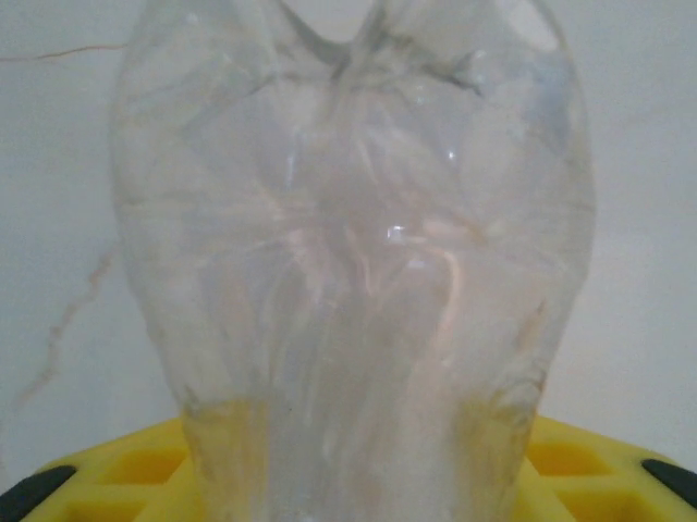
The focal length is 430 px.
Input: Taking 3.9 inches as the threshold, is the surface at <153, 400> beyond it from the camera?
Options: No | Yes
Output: Yes
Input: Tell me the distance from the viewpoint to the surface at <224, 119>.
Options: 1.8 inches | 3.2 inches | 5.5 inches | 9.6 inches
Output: 5.5 inches
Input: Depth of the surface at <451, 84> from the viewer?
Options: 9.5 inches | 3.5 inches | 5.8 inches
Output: 5.8 inches
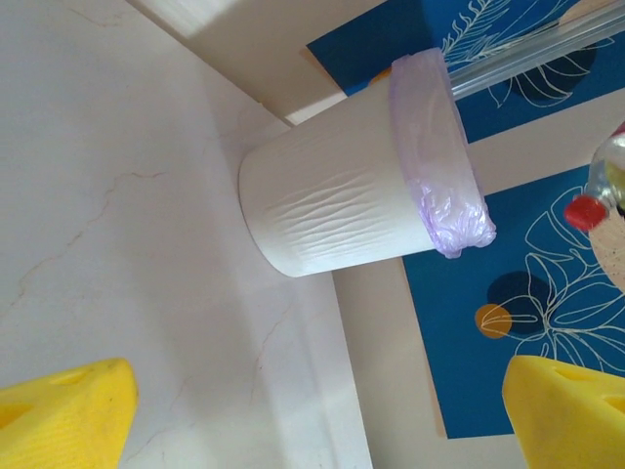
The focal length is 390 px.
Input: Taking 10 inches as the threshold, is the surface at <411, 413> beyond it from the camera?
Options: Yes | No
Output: Yes
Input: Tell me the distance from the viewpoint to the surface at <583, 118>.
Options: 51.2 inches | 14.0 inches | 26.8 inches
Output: 26.8 inches
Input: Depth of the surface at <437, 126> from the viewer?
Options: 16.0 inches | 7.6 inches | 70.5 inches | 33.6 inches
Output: 16.0 inches
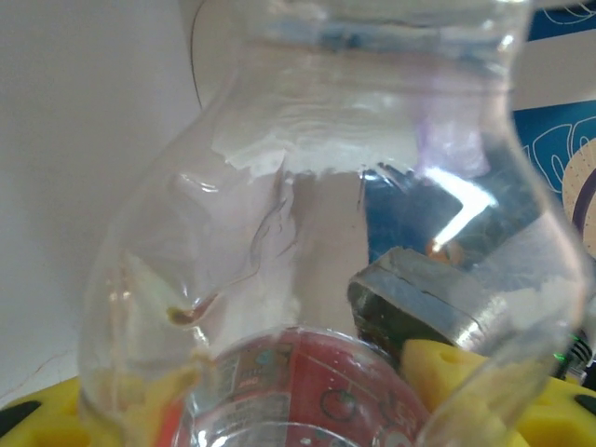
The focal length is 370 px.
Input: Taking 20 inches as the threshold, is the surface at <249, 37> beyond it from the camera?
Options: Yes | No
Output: No
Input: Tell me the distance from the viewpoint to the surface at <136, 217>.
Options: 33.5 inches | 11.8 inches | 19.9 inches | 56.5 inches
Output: 11.8 inches
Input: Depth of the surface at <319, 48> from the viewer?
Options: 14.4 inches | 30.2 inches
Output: 14.4 inches
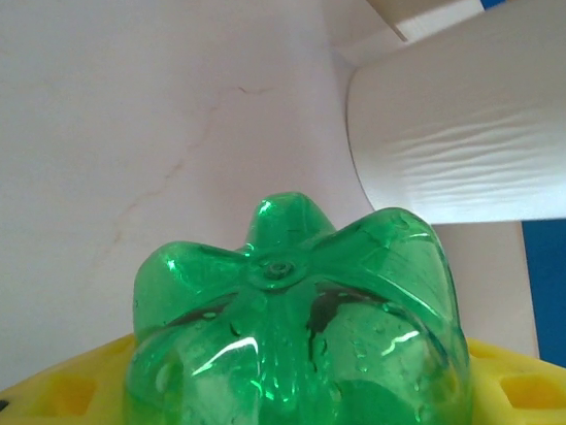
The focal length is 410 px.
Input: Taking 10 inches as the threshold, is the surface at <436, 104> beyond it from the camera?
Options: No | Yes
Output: Yes
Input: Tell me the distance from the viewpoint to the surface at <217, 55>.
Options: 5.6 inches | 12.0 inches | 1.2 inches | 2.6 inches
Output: 12.0 inches
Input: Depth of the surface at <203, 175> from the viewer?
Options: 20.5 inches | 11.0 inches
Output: 11.0 inches
